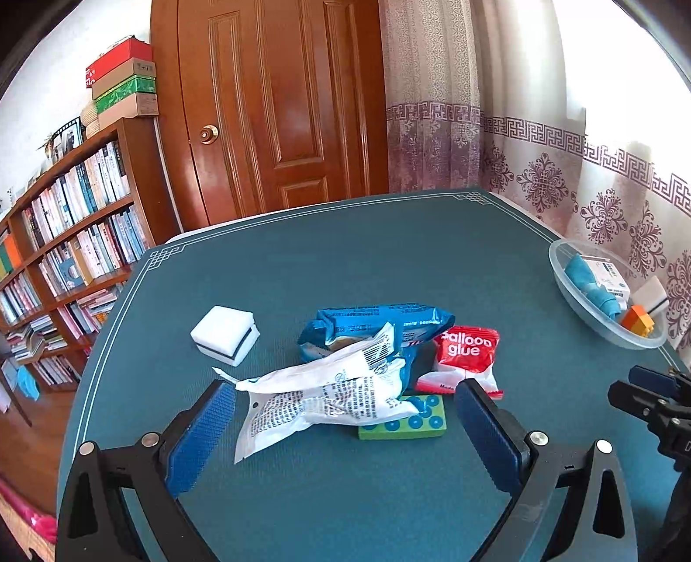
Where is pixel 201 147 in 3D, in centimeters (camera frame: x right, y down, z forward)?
(-51.8, -49.4, 78.9)

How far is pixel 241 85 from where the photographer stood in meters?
0.71

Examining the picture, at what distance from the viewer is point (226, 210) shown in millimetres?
939

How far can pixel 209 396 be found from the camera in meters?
0.09

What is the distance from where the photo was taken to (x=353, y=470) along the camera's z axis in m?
0.15

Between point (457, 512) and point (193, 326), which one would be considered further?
point (193, 326)

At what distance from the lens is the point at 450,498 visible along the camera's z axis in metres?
0.12

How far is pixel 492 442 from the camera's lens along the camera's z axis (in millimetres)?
68

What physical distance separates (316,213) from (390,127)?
53.6cm

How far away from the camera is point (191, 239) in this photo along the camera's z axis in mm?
464

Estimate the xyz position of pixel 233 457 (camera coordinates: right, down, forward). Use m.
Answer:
(-0.083, 0.127, 0.154)

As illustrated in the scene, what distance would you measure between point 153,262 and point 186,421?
0.46 meters

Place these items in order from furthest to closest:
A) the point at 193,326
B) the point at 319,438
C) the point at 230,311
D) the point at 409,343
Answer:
the point at 193,326
the point at 230,311
the point at 409,343
the point at 319,438

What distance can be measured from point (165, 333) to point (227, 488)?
20.3 centimetres

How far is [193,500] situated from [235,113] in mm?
1024

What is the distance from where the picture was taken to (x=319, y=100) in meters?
0.81

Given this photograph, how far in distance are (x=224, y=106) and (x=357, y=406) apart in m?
1.01

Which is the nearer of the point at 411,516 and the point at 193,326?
the point at 411,516

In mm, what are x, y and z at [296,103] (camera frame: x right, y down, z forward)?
(-173, -633, 798)

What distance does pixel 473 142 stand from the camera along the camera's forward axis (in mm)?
533

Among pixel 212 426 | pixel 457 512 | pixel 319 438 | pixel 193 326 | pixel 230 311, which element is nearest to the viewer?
pixel 212 426

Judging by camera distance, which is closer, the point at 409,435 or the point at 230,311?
the point at 409,435

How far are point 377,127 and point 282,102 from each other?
0.36 metres
